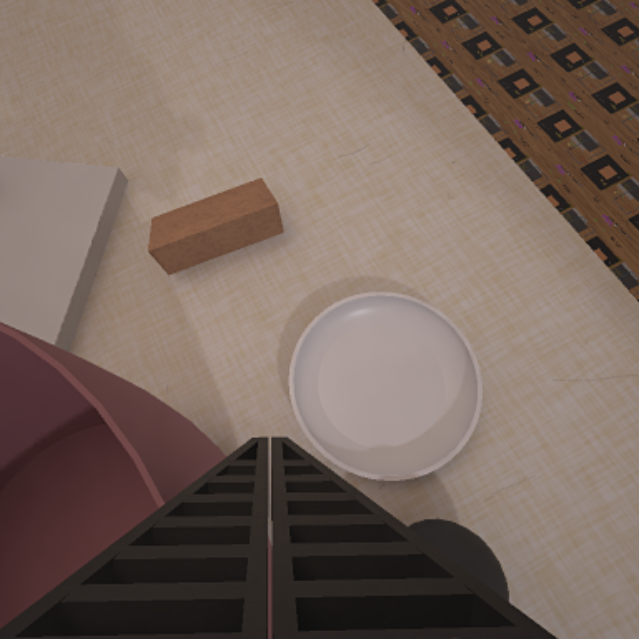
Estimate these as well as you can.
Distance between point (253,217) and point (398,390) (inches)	5.7 inches
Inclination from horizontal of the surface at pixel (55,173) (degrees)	0°
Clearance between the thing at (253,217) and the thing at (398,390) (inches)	2.8 inches
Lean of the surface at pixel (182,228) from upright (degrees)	55°
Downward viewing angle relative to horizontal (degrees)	72°
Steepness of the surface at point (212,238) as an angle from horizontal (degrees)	89°
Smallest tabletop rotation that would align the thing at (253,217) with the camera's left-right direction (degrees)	21°
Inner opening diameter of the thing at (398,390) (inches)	4.2 inches
